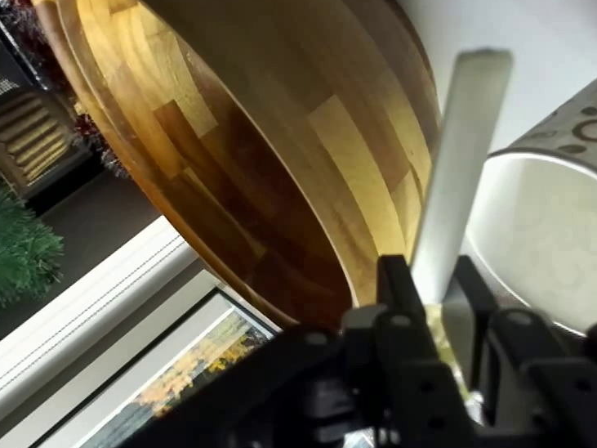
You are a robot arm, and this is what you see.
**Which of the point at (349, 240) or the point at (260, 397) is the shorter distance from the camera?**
The point at (260, 397)

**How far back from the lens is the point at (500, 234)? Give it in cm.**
24.6 cm

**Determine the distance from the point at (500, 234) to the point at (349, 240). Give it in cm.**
6.7 cm

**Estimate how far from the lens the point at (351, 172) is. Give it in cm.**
26.9 cm

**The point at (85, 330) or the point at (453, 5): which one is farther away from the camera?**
The point at (85, 330)

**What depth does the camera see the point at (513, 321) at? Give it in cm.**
12.4 cm

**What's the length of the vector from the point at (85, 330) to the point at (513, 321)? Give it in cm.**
94.5 cm

